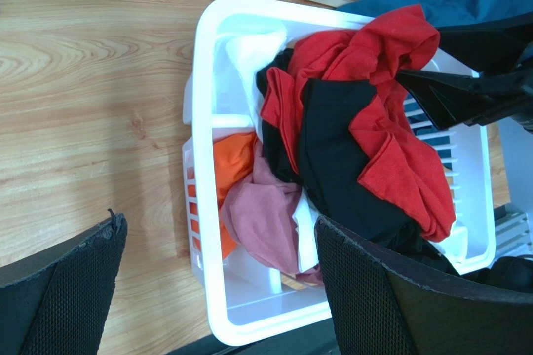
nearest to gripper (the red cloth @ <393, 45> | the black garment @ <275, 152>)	black garment
